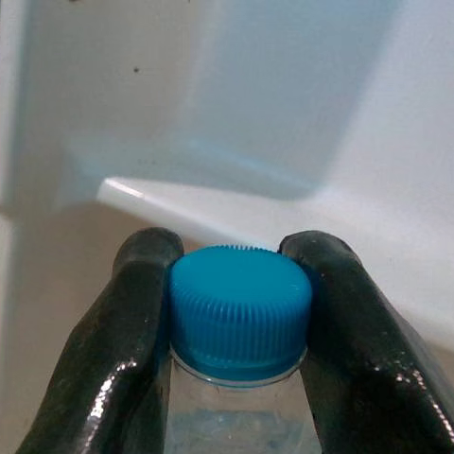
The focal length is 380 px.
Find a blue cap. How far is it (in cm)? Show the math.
Pixel: (239, 298)
Opposite edges: (171, 313), (308, 313)
Span in the image = 308 - 171 = 137 px
Actual span ~ 2.5 cm
Depth = focal length * actual span / span in the image = 380 * 2.5 / 137 = 6.9 cm
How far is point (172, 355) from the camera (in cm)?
7.2
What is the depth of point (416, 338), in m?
0.062
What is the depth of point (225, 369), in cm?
6.9
